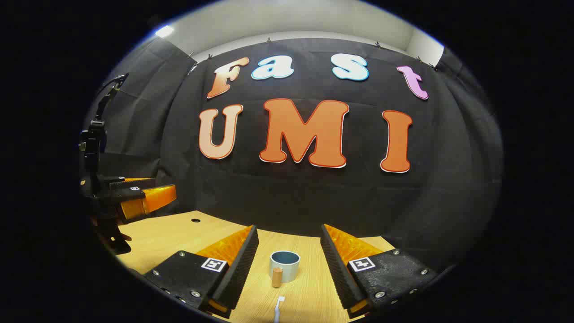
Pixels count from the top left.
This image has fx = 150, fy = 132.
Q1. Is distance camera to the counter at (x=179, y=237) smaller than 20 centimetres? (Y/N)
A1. N

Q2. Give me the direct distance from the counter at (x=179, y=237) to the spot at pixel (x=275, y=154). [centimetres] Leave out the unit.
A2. 55.6

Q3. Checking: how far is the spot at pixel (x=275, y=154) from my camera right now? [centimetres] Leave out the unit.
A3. 56.7

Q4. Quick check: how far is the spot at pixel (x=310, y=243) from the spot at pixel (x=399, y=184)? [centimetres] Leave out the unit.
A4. 47.4

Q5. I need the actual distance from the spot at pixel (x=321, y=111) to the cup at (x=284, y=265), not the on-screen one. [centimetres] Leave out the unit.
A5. 58.2

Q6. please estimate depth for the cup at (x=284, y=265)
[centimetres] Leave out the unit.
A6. 25.3

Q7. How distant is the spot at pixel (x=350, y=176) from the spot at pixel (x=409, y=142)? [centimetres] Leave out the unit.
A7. 32.8

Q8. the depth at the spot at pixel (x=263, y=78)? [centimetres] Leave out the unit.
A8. 55.4

